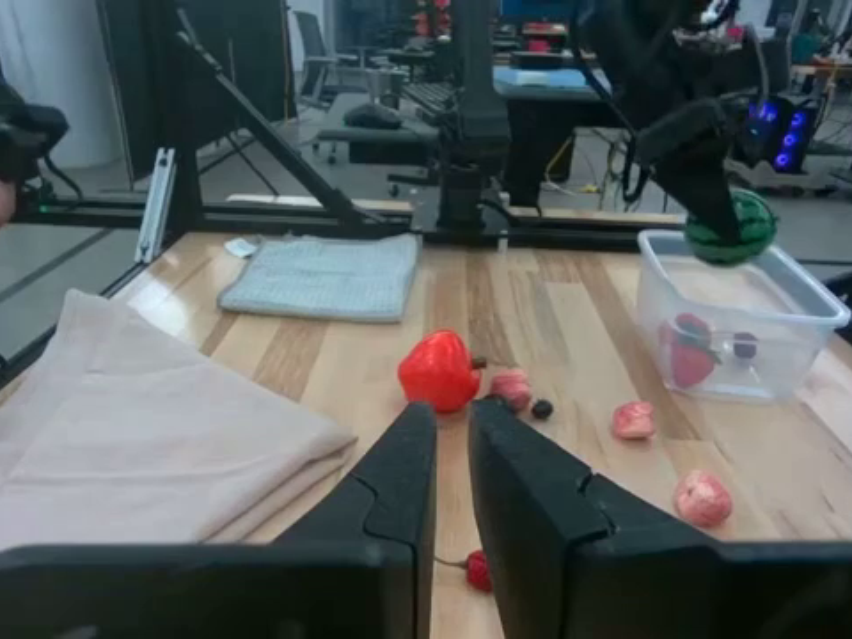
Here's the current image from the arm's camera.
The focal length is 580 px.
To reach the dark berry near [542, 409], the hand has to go right.
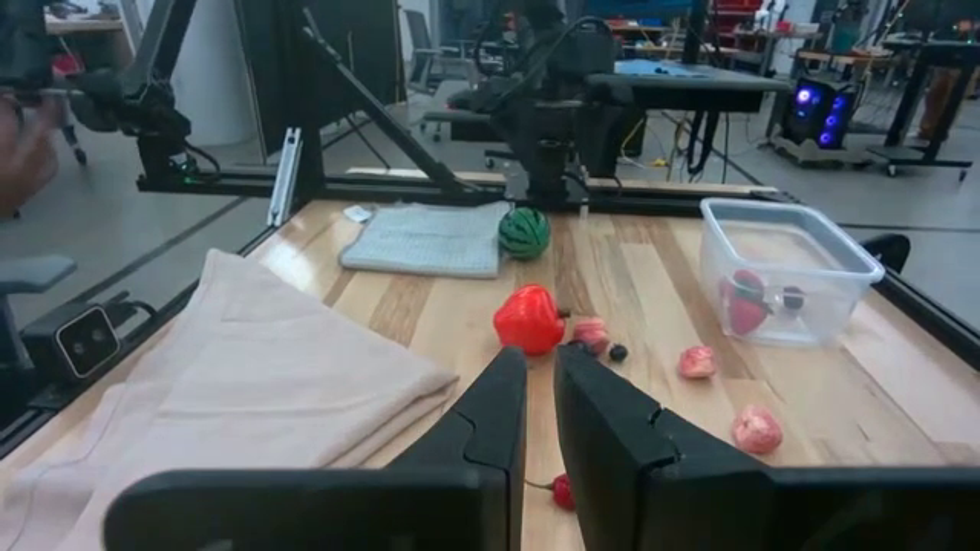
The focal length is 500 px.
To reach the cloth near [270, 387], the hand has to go left.
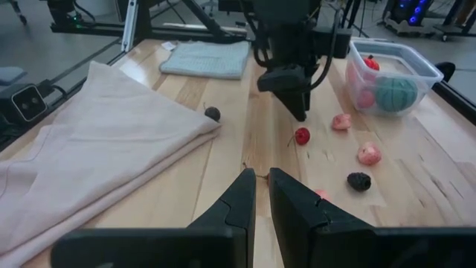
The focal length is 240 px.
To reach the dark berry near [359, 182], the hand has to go right.
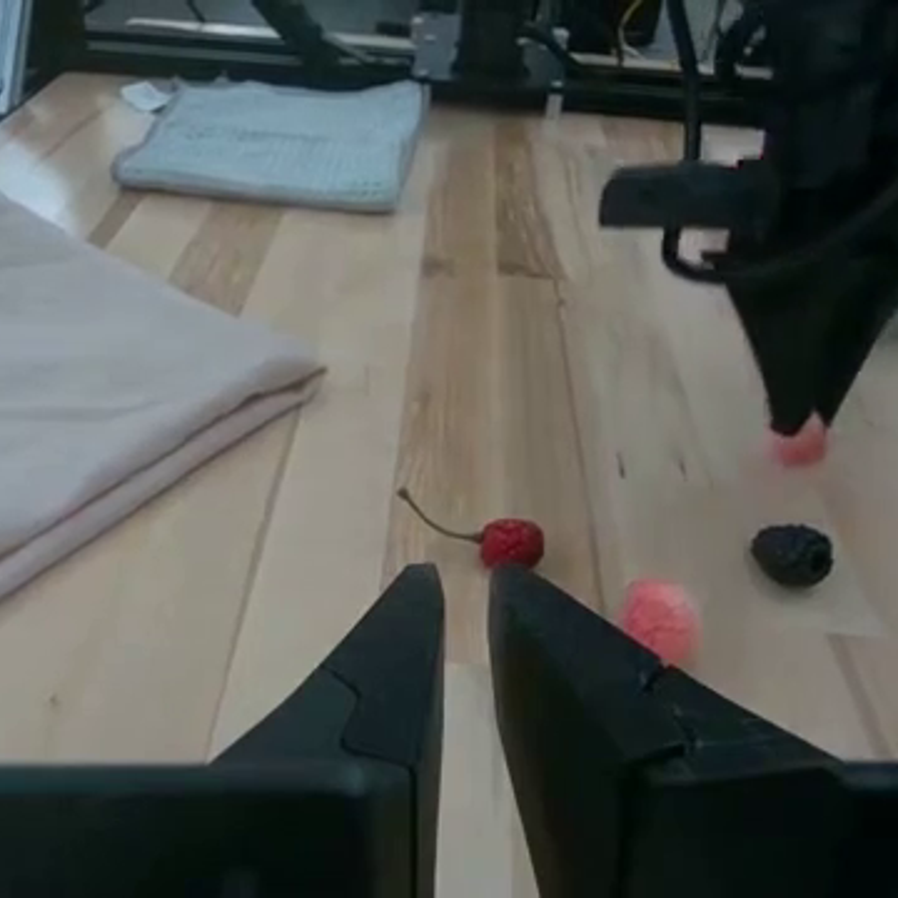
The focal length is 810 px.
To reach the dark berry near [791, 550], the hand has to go right.
